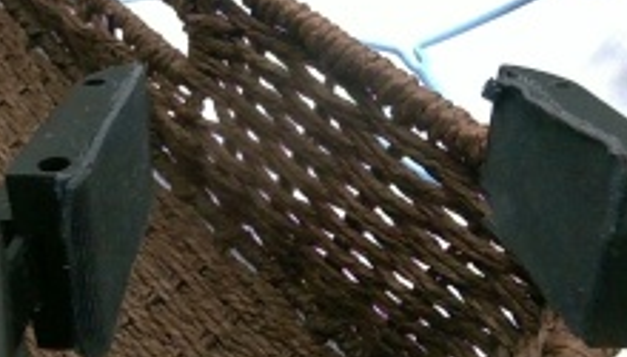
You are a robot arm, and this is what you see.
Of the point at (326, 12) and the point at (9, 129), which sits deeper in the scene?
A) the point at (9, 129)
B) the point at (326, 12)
B
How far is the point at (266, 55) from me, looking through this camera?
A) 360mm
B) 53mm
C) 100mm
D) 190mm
D
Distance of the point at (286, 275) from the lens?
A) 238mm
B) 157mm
A
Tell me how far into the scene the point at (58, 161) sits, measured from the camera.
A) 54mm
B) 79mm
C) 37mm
B
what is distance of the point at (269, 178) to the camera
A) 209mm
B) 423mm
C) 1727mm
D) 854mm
A
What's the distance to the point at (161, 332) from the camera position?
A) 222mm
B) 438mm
A
